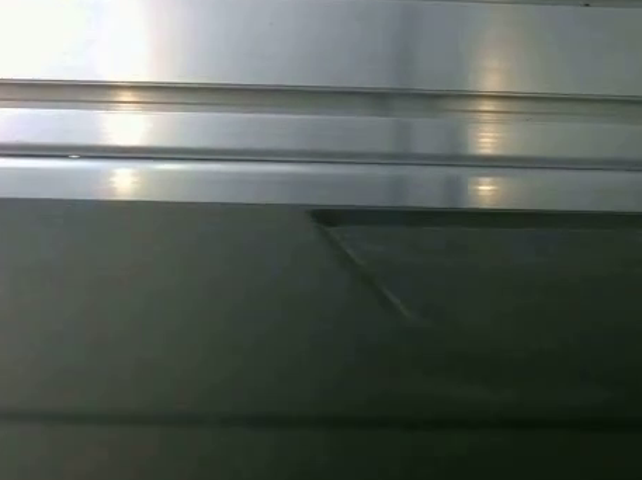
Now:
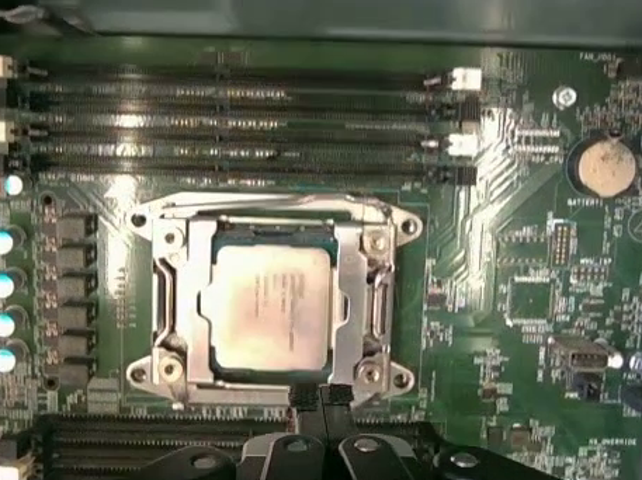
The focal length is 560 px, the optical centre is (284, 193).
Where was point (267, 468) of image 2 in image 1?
on the gripper
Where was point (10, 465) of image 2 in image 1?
out of view
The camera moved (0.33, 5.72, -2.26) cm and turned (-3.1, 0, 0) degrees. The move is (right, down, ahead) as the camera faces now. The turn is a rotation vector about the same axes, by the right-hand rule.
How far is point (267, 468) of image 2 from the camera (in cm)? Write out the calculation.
Same point in image 1: it moves with the camera, so can't triangulate
Estimated depth ≈ 10.2 cm
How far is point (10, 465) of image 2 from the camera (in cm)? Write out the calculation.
Same point in image 1: out of view, so can't triangulate
Estimated depth ≈ 18.2 cm
